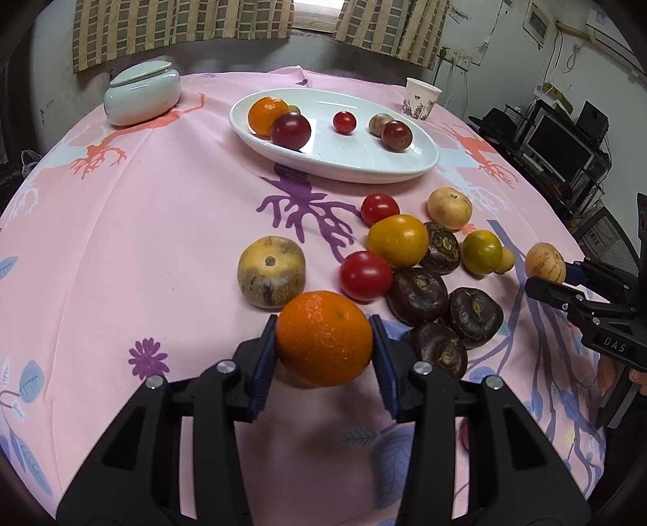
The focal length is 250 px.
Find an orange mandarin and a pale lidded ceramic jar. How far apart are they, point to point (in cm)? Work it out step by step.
Orange mandarin: pixel (323, 335), depth ≈ 9.1 cm
Pale lidded ceramic jar: pixel (141, 97), depth ≈ 22.7 cm
Gap in the image plane ≈ 36.7 cm
Depth gap = 22.7 - 9.1 = 13.6 cm
Straight-line distance = √(gap in the image plane² + depth gap²) = √(36.7² + 13.6²) = 39.1 cm
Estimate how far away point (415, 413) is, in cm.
6.2
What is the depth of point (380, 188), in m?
0.233
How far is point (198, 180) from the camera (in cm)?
19.1
